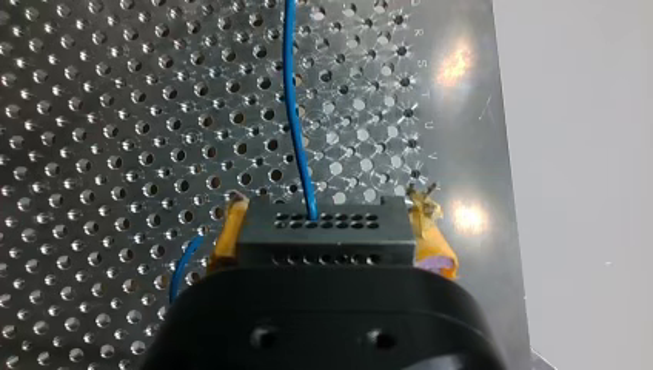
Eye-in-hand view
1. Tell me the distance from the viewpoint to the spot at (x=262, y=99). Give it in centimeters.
30.1 centimeters.
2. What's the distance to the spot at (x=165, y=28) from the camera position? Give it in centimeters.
30.2 centimeters.
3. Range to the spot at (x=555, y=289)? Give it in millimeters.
323 millimeters.
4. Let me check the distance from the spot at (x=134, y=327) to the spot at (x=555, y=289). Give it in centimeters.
28.4 centimeters.
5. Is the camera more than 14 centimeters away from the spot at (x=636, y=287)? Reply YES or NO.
YES.
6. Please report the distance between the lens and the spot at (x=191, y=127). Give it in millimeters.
300 millimeters.
